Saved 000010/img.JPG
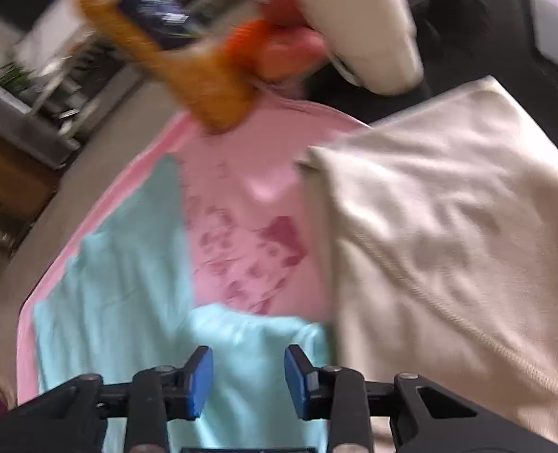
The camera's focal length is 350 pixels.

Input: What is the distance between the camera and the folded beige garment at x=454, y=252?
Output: 18.5 centimeters
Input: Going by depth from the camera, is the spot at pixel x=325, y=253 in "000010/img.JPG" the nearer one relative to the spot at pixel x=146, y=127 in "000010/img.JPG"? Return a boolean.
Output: true
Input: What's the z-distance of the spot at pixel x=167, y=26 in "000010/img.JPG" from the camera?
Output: 31.8 centimeters
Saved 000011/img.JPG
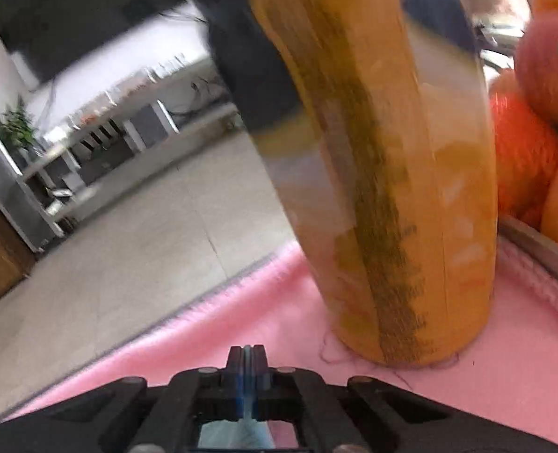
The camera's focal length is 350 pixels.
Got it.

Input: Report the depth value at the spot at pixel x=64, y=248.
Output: 170.0 centimeters
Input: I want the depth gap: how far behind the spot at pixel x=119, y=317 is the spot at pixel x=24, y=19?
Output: 36.9 centimeters
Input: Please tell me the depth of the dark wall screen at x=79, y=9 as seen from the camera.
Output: 147.4 centimeters
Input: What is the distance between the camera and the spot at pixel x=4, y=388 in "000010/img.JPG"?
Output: 47.9 centimeters
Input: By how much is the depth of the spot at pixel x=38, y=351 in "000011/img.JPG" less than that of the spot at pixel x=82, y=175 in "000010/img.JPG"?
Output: 86.6 centimeters
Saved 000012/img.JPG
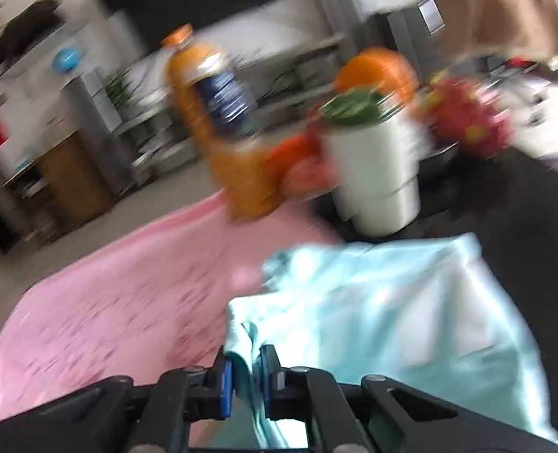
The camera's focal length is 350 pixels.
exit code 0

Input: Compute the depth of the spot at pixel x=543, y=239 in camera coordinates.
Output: 28.2 centimeters
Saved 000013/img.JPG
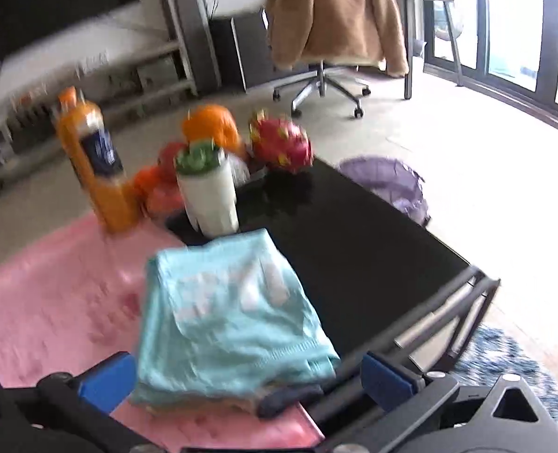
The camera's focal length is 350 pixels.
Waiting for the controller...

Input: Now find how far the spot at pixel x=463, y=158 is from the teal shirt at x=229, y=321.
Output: 148.0 centimeters
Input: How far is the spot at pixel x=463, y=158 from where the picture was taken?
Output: 146.4 centimeters
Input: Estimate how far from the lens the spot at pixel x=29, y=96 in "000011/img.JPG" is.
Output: 156.4 centimeters
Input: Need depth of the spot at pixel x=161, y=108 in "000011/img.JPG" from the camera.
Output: 174.4 centimeters
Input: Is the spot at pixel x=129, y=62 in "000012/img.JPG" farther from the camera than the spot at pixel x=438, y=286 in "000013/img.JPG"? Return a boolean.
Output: true
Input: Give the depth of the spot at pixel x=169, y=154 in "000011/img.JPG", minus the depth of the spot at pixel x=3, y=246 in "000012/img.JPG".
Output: -100.1 centimeters
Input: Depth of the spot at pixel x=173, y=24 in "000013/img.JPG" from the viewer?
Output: 212.6 centimeters
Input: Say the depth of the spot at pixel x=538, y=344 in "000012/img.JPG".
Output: 20.2 centimeters
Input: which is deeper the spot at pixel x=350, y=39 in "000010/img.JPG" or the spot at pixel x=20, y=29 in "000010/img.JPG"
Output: the spot at pixel x=20, y=29 in "000010/img.JPG"
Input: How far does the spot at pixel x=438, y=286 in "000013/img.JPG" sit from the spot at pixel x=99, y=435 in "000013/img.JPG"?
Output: 50.6 centimeters
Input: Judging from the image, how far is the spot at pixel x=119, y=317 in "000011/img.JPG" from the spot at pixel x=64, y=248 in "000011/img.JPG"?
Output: 102.0 centimeters
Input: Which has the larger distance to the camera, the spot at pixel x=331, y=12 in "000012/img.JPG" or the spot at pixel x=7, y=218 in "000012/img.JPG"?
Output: the spot at pixel x=7, y=218 in "000012/img.JPG"
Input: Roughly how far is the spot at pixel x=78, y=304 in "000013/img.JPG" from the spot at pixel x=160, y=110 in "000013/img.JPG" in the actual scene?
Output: 216.0 centimeters
